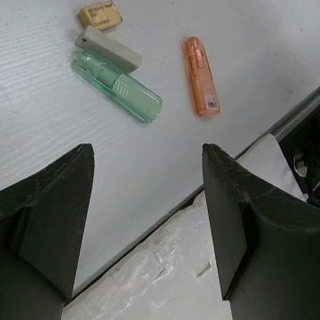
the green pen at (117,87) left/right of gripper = left
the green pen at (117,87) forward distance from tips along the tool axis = 12.0 centimetres
